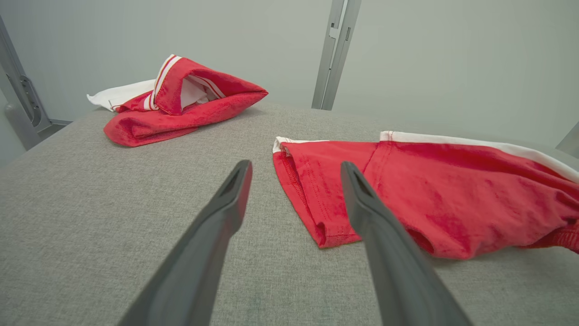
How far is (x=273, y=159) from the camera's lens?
27.3 centimetres

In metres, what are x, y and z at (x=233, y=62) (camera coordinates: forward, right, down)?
(0.688, -0.175, -0.288)

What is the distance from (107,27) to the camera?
24.75 inches

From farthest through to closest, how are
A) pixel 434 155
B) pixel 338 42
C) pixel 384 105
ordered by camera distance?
pixel 384 105, pixel 338 42, pixel 434 155

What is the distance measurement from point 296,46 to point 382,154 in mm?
507

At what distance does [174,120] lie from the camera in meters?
0.291

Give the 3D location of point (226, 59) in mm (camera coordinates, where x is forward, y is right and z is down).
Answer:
(684, -194, -295)

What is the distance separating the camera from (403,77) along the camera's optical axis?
70.1 centimetres

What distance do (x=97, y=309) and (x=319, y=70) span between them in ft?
2.332

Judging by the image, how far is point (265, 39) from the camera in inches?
25.64

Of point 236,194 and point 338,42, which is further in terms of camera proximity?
point 338,42

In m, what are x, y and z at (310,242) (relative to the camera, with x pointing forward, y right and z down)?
(0.193, 0.018, 0.077)

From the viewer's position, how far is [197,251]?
6.2cm

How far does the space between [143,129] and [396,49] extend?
693 mm

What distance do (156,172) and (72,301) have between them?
5.01 inches

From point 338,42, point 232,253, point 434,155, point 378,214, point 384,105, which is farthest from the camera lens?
point 384,105

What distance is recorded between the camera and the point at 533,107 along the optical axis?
739 millimetres

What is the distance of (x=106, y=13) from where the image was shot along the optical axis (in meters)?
0.608

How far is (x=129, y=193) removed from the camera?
0.690ft

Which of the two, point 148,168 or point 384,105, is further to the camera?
point 384,105

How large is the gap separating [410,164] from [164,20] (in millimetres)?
737

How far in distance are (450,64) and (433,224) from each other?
69.9cm
